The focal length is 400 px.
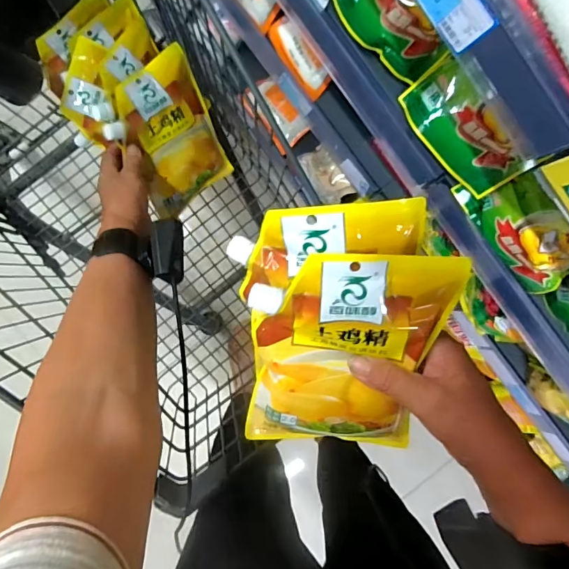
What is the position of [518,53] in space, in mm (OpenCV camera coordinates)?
(167, -165, 286)

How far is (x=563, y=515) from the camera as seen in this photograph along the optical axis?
28.6 centimetres

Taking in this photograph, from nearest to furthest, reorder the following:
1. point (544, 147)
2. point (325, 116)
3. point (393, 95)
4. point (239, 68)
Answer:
point (544, 147) → point (393, 95) → point (325, 116) → point (239, 68)

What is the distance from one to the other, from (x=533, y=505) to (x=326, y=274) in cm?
21.0

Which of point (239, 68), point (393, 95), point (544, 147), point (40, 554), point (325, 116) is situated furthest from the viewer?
point (239, 68)

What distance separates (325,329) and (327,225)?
8.1cm

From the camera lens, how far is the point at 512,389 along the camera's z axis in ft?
2.81

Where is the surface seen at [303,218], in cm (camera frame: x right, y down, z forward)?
(1.3, -4.9, 29.3)

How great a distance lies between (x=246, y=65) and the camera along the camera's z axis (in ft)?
2.77

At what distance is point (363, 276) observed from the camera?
28.9 cm

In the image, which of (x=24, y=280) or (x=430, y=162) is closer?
(x=430, y=162)

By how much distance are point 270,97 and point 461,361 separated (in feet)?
2.49

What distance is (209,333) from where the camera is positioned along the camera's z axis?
0.72 m

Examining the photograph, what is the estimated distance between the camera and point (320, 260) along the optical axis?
284mm

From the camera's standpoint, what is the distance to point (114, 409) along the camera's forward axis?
29.3cm

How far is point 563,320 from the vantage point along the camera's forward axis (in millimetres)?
554

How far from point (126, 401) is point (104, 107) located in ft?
1.19

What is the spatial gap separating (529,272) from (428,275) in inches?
11.44

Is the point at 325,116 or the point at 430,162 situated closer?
the point at 430,162

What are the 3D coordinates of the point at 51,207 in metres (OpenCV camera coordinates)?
(-0.420, -0.139, 0.696)

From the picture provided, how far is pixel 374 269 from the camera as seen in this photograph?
289mm

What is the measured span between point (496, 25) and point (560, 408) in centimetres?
73.0
